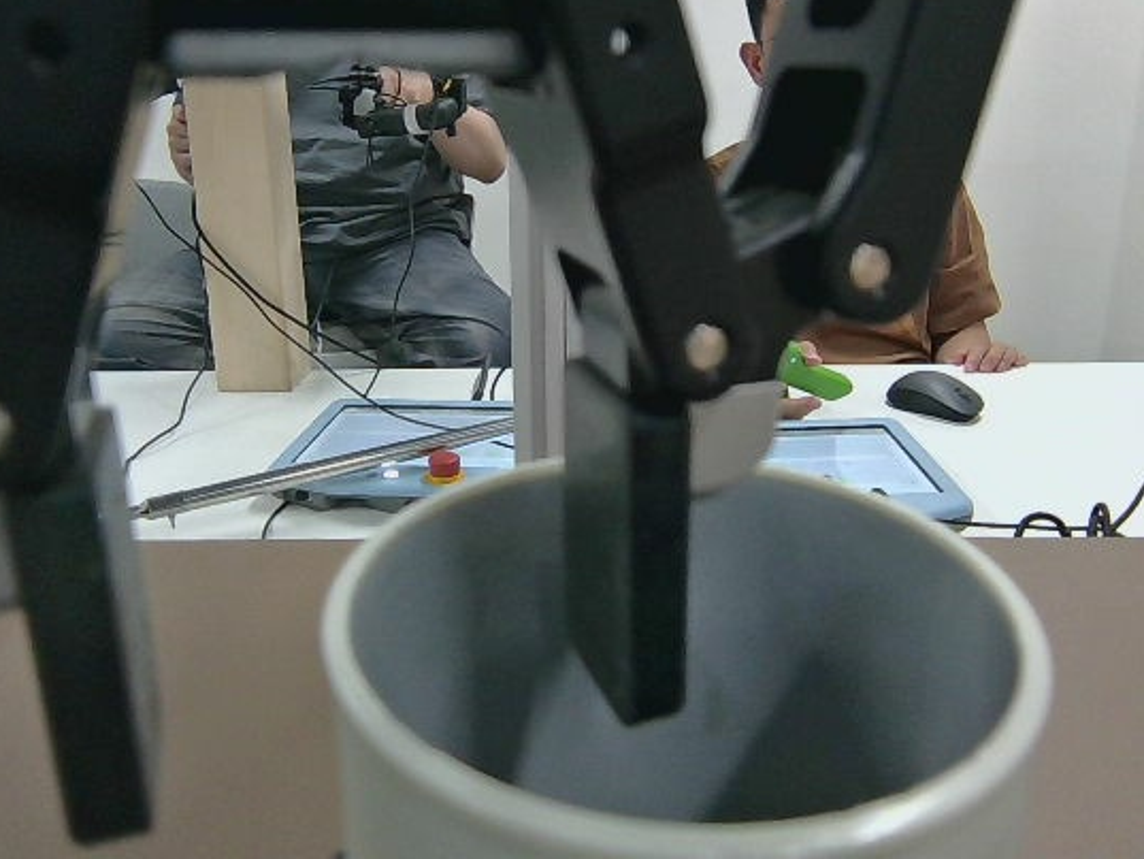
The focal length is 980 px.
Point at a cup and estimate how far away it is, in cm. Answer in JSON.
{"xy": [859, 719], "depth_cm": 14.6}
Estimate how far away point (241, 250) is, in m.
1.189
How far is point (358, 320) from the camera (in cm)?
152.6
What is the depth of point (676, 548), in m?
0.107
